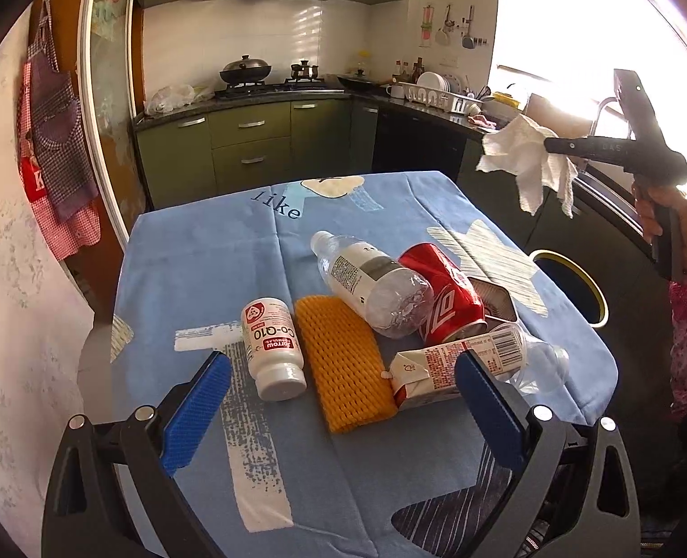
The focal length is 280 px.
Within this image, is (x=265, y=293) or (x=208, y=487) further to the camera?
(x=265, y=293)

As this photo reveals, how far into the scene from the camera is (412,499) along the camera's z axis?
0.518 ft

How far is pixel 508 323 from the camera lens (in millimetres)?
215

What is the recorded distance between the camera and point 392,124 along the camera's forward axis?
125.6 centimetres

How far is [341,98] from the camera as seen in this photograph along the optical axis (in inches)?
55.93

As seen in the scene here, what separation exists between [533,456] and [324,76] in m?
2.137

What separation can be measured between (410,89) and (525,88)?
692 millimetres

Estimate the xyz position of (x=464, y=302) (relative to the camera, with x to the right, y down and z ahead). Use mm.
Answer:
(106, 21, 226)

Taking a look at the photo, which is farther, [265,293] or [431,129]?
[431,129]

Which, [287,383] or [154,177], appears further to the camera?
[154,177]

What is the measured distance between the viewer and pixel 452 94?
1101 millimetres

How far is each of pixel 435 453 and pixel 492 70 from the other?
1793 mm

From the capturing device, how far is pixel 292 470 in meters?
0.174

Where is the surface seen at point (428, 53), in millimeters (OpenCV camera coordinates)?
(584, -1533, 1346)

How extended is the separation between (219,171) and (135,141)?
0.543m

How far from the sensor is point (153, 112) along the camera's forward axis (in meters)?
1.069

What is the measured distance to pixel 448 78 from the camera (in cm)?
132.6

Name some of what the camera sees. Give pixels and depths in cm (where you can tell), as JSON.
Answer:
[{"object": "orange foam net", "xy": [342, 360]}, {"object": "clear plastic bottle", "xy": [373, 288]}, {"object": "table", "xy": [206, 262], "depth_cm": 33.3}, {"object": "small carton", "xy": [436, 369], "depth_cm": 18.9}, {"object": "brown tray", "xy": [494, 297], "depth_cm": 30.9}, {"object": "crushed clear bottle", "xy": [535, 360]}]
